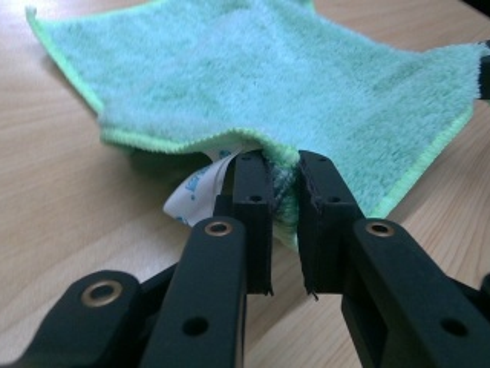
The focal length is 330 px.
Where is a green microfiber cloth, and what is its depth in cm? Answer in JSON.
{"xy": [201, 75], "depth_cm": 20.7}
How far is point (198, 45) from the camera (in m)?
0.23
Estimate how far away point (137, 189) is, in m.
0.16
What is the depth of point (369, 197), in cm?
15.8
